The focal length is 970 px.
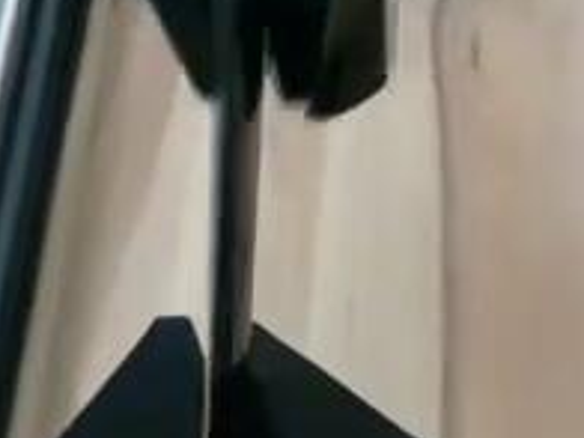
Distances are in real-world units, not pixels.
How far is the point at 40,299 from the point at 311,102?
239 mm

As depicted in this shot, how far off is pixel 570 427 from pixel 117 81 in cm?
18.3

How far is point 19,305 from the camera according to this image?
31.1cm

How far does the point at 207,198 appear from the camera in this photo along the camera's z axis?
1.008 feet

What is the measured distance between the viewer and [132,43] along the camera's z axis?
339 mm

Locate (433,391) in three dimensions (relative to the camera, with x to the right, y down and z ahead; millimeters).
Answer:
(35, 45, 264)

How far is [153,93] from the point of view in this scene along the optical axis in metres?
0.328

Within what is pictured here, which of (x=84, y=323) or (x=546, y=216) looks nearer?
(x=546, y=216)

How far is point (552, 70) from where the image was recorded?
0.284 metres

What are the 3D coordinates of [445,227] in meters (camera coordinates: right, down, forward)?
(0.041, 0.002, 0.279)

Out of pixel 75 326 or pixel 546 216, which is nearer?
pixel 546 216

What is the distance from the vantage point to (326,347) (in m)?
0.278

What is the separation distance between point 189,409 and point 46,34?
27.8 cm

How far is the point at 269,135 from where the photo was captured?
1.008 feet

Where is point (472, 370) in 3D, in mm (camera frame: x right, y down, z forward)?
(45, 39, 263)

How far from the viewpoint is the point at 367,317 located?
10.90 inches

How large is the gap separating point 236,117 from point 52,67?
0.254 metres

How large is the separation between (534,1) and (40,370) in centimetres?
18.8

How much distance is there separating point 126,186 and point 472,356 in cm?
12.4

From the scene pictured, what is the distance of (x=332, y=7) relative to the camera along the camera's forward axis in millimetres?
88
